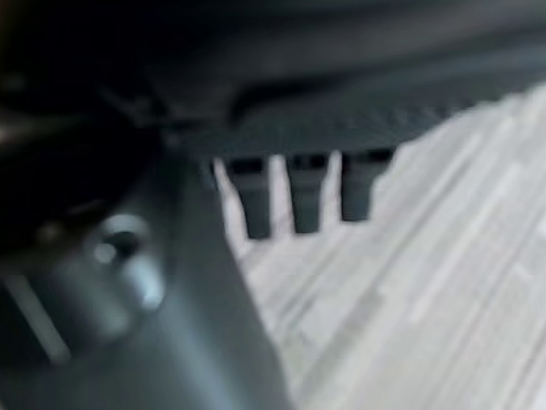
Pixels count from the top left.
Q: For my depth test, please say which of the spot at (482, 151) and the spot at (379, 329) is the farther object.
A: The spot at (482, 151) lies farther out.
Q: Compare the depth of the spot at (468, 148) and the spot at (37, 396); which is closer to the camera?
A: The spot at (37, 396) is the nearer one.
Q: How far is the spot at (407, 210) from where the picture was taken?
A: Approximately 59.9 cm.
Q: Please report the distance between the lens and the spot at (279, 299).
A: Maybe 54.5 cm.
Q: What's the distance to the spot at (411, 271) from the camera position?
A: Depth: 57.2 cm.
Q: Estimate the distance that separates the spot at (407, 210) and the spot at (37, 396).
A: roughly 59.3 cm
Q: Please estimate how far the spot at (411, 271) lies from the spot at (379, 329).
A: Estimated: 9.7 cm.
